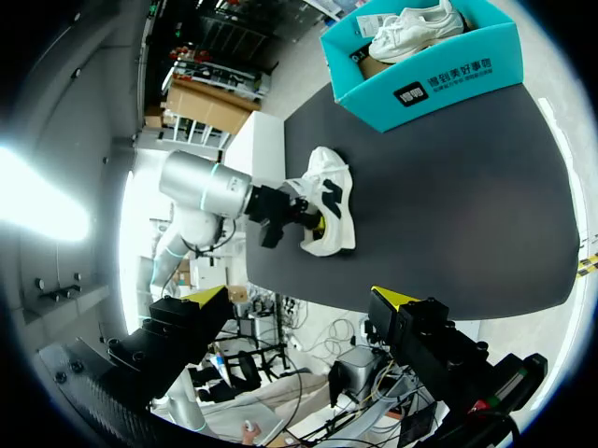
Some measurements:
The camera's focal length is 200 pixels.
The z-distance from the camera to the spot at x=384, y=138 is 40.0 cm.
The shoe seen at x=332, y=202 sits 44.9 cm from the camera.
Of the spot at x=220, y=155 and the spot at x=388, y=338, the one in front from the camera's view is the spot at x=388, y=338.
The camera's distance to the spot at x=304, y=332 comes out to 172.8 cm.
From the viewpoint of this photo, the spot at x=419, y=282 is 32.0 cm away.
The spot at x=304, y=224 is at a depth of 43.5 cm.
The spot at x=400, y=272 is at a depth of 35.5 cm.
